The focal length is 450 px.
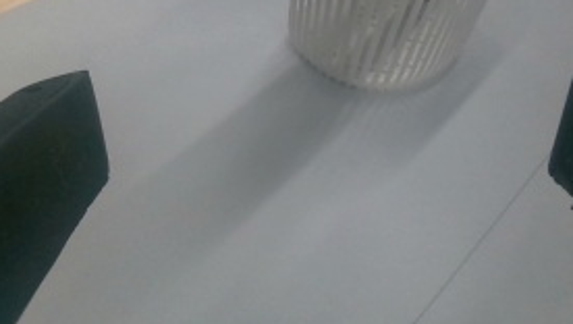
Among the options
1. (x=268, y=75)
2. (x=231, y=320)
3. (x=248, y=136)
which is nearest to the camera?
(x=231, y=320)

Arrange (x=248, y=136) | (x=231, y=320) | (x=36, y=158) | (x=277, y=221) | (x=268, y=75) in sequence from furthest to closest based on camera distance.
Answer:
1. (x=268, y=75)
2. (x=248, y=136)
3. (x=277, y=221)
4. (x=231, y=320)
5. (x=36, y=158)

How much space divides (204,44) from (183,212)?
0.115 metres

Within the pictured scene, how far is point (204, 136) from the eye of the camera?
9.89 inches

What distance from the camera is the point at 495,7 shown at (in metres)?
0.326

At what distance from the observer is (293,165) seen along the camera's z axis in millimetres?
246

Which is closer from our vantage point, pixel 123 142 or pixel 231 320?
pixel 231 320

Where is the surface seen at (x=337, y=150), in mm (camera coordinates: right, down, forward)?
(29, -7, 253)

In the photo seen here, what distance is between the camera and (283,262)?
0.220 m

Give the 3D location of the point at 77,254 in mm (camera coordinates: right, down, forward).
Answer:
(-96, 42, 214)

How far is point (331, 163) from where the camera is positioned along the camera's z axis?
24.9 centimetres

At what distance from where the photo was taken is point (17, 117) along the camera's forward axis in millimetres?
67

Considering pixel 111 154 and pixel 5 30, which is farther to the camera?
pixel 5 30

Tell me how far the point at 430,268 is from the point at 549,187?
91 mm

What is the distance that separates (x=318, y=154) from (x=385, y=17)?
8.1cm

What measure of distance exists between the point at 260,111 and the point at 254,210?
0.062 meters

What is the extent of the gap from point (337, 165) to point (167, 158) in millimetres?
92

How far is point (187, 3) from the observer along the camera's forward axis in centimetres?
30.2

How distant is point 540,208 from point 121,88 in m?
0.246

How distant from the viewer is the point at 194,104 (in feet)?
0.857

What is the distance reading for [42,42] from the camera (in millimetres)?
275

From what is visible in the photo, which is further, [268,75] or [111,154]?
[268,75]

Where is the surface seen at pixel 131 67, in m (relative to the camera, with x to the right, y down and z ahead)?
(-0.093, -0.057, 0.271)
